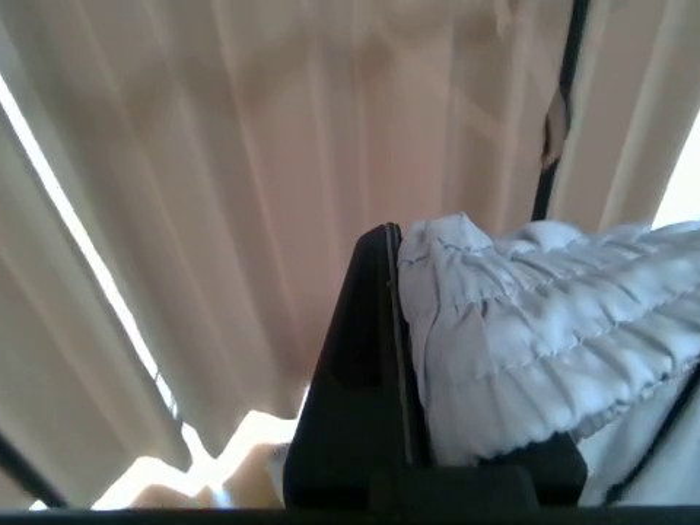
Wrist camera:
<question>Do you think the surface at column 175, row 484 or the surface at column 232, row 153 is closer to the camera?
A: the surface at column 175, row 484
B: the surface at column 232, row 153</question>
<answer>B</answer>
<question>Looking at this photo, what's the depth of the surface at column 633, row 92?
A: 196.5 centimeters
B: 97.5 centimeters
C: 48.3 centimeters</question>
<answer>B</answer>
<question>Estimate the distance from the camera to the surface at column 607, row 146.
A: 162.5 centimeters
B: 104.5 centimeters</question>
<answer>B</answer>
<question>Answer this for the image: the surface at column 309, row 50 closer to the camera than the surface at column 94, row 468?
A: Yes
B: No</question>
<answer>A</answer>
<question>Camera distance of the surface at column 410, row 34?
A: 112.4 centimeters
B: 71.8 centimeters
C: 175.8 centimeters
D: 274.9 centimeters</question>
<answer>B</answer>
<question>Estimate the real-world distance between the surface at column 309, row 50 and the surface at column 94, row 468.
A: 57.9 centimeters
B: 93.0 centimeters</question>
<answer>B</answer>
